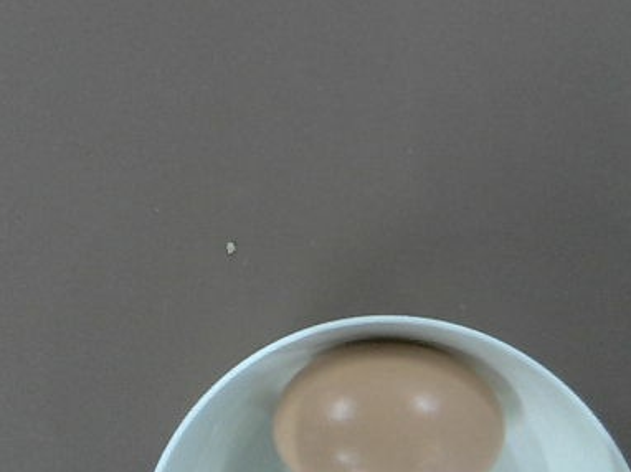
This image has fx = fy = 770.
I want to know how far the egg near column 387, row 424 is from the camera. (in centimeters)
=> 19.4 cm
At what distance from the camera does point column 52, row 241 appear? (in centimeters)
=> 23.3 cm
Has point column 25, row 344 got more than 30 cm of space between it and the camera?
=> No
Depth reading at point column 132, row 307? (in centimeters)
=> 23.2 cm
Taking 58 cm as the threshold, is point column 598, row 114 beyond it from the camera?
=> No
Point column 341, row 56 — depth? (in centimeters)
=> 23.6 cm
